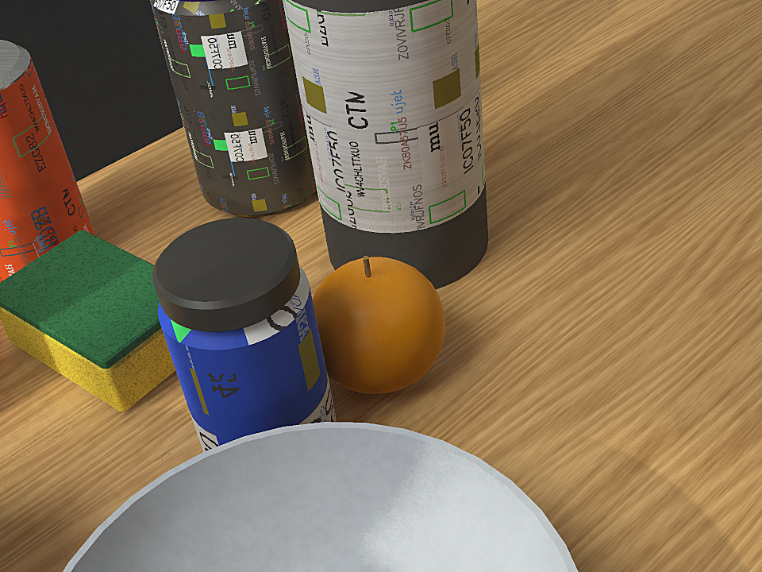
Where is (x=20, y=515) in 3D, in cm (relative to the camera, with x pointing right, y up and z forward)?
(-15.5, -9.9, 42.9)

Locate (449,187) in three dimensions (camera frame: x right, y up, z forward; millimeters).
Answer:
(33, 48, 481)

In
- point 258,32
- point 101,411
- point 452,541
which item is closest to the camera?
point 452,541

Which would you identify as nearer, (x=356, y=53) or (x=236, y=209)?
(x=356, y=53)

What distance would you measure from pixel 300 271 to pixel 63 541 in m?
0.151

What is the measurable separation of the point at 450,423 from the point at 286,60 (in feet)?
0.706

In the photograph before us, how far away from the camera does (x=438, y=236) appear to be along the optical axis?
49.5cm

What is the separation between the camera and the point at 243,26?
19.81 inches

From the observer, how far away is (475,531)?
366mm

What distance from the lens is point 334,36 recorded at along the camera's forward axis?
427 mm

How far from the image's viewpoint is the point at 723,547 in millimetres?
380

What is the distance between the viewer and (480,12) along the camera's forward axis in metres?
0.760

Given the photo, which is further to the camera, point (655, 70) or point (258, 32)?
point (655, 70)

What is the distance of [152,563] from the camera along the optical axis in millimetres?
370

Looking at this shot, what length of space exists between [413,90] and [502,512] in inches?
7.46

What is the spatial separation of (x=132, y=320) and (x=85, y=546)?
0.137 metres

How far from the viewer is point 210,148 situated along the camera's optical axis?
0.551 meters
